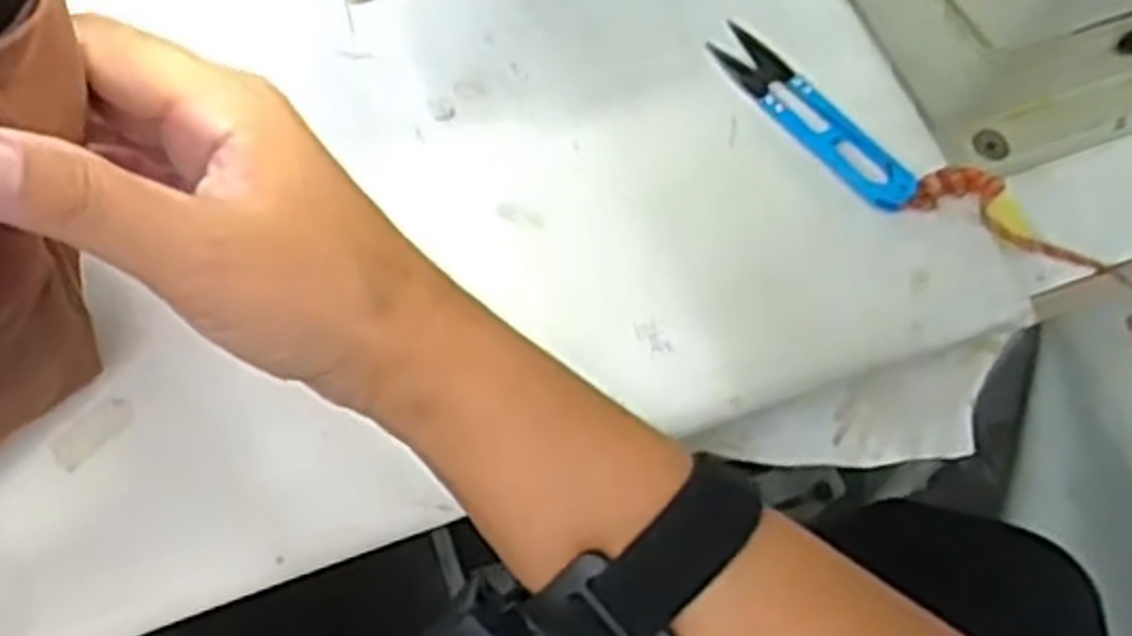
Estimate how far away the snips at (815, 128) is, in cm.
48.1
